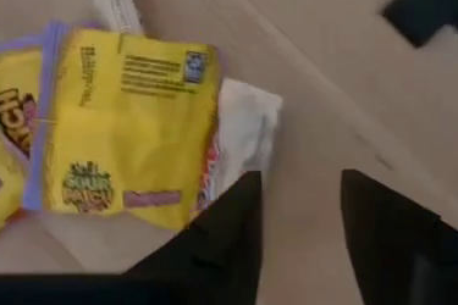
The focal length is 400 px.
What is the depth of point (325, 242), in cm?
17.7
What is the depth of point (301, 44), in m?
0.183
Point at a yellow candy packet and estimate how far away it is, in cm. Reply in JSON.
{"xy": [128, 116], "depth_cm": 16.2}
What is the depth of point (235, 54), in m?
0.183
